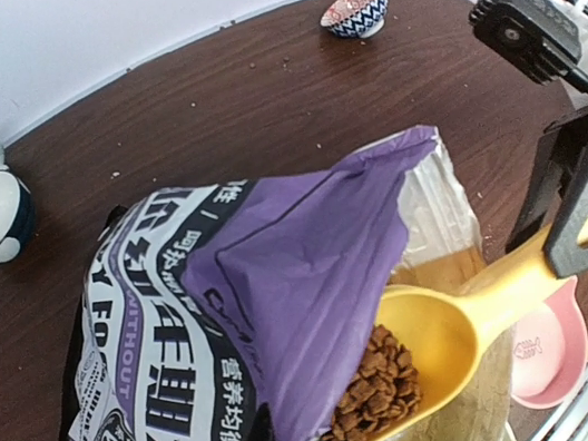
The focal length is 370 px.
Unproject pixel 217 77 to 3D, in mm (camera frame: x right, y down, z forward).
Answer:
(-107, -204, 501)

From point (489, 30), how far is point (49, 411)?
47.8 cm

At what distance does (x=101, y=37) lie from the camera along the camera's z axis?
466mm

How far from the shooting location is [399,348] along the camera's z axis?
14.8cm

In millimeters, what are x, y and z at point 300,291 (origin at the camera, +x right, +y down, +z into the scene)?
(1, 16, 84)

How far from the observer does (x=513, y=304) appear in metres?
0.129

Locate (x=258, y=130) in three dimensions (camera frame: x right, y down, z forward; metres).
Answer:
(-0.043, -0.111, 0.455)

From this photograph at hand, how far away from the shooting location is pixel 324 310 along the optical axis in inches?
3.09

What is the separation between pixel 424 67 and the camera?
52.1 centimetres

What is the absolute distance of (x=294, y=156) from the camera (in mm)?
439

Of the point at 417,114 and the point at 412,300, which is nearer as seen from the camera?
the point at 412,300

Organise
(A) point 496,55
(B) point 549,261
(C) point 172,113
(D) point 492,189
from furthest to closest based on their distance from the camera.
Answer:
(A) point 496,55, (C) point 172,113, (D) point 492,189, (B) point 549,261

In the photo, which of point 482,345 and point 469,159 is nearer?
point 482,345

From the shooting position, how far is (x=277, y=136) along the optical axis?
45.2 centimetres

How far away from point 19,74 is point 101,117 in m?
0.153

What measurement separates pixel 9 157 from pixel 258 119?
1.245 feet

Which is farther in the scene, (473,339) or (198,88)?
(198,88)

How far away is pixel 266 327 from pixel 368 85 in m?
0.479

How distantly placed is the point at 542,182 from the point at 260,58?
46.0cm

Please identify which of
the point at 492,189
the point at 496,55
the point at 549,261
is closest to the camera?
the point at 549,261

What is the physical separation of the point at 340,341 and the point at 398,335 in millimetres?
85

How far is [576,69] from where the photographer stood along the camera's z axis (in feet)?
0.459

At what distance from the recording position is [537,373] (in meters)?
0.302
